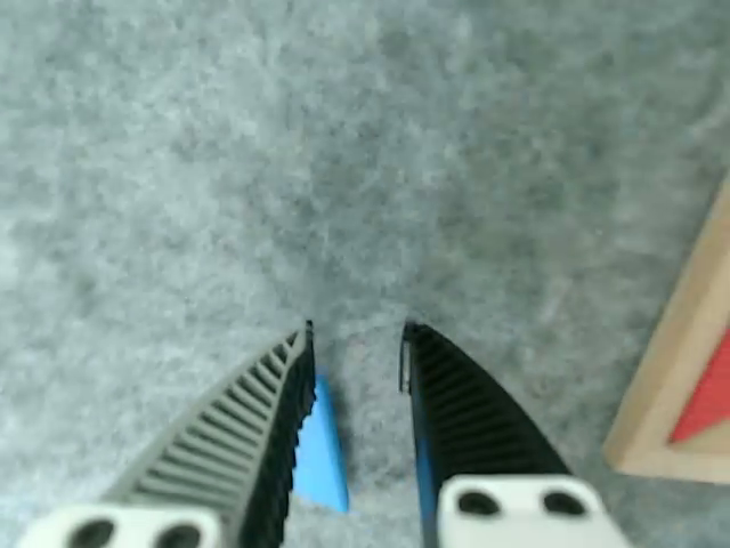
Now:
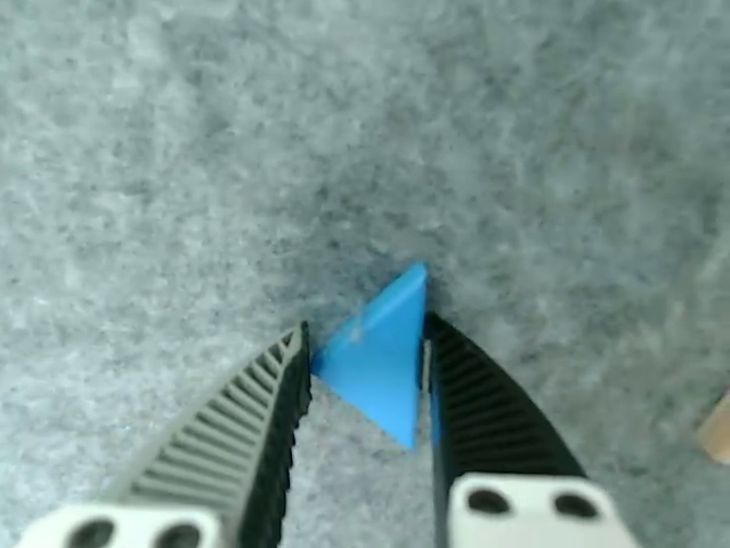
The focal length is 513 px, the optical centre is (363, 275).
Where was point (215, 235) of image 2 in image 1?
[119, 364]
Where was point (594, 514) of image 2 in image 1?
on the gripper
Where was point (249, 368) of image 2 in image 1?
on the gripper
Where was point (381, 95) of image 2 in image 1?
[216, 232]
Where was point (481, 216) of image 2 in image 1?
[335, 306]
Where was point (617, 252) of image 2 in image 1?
[466, 311]
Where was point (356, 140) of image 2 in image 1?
[208, 270]
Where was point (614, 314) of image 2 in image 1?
[483, 361]
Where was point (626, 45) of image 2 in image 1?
[409, 149]
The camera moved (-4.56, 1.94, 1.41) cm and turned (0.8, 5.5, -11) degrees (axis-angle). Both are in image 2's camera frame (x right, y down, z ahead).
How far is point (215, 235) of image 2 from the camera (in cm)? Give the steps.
Match in image 1: (119, 364)
Lens distortion: small
Without the rotation = (119, 364) rotated by (-0.8, -5.5, 11) degrees = (41, 321)
Shift in x = 41 - 215 = -174 px
Pixels from centre = 41 - 363 = -322 px
Depth = (focal length * move right - pixels from centre * move ahead) / shift = (513 * (-4.56) - (-322) * 1.41) / (-174) = (-2339.28 - (-454.02)) / (-174) = -1885.26 / (-174) = 10.8 cm
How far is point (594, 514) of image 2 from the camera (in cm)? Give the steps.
Match in image 1: it moves with the camera, so can't triangulate
Depth by eye ≈ 7.4 cm
